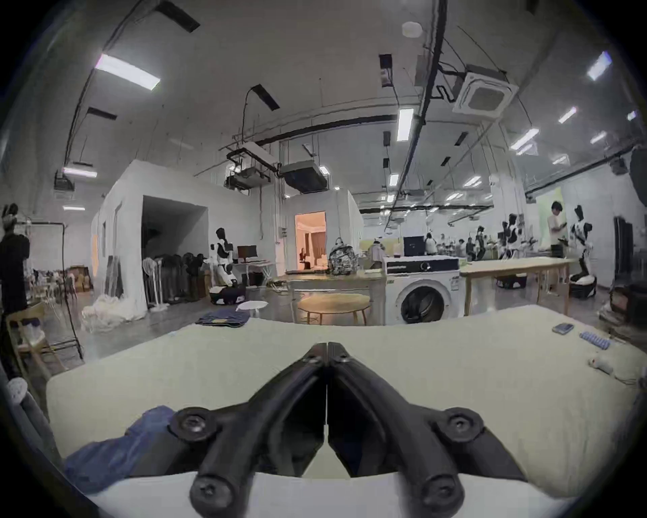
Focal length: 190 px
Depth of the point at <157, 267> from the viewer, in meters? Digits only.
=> 3.05
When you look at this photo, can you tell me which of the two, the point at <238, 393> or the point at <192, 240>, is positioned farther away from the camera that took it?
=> point at <192, 240>
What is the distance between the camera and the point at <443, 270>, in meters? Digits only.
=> 1.25
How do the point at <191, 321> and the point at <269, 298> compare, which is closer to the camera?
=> point at <191, 321>
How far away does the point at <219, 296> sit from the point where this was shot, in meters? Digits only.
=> 3.37
